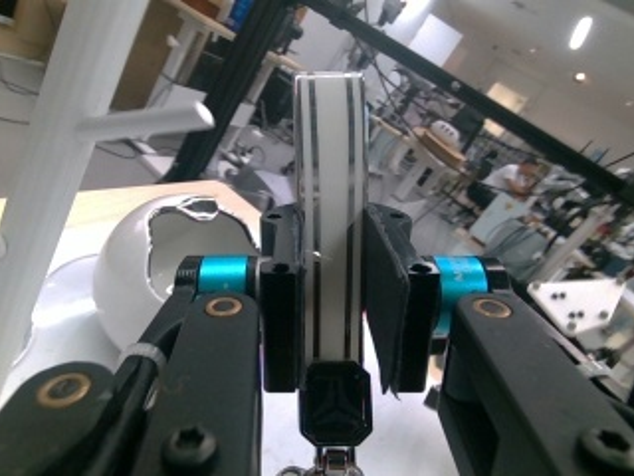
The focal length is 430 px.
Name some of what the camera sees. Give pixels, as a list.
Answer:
- striped strap (329, 199)

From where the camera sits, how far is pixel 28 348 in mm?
253

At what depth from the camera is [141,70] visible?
2.307 m

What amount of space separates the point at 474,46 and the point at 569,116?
1.064m

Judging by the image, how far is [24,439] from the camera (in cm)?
4.7

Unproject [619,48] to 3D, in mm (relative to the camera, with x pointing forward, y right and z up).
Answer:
(3756, 2549, 1601)

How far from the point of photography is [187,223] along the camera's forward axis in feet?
1.009

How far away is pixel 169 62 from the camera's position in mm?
2137

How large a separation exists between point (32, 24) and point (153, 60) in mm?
663

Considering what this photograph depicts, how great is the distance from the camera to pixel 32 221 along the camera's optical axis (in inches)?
5.69

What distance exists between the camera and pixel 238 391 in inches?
2.17

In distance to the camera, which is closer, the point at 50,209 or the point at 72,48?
the point at 72,48

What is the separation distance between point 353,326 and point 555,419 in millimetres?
59

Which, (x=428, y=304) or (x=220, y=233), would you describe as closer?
(x=428, y=304)

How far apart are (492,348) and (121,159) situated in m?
2.229

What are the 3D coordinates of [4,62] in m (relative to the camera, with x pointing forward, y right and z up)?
(2.097, -1.596, 0.898)

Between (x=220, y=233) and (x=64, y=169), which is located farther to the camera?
(x=220, y=233)

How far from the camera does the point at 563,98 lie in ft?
13.021
